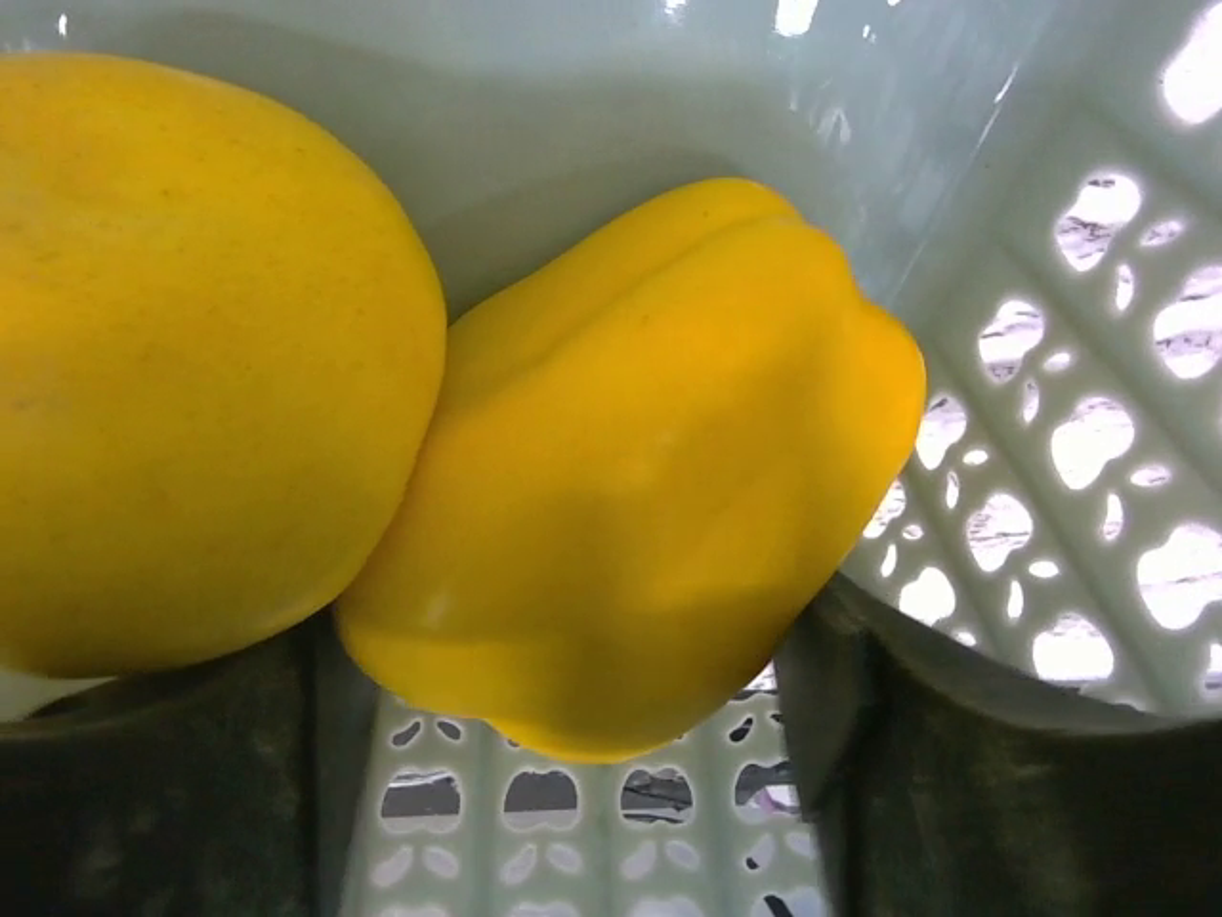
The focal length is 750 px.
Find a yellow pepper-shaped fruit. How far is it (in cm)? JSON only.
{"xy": [650, 459], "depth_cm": 9.3}
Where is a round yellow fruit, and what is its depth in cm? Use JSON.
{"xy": [172, 363], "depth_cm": 7.3}
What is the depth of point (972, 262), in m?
0.128
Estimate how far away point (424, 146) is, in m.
0.114
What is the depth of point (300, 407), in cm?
8.0
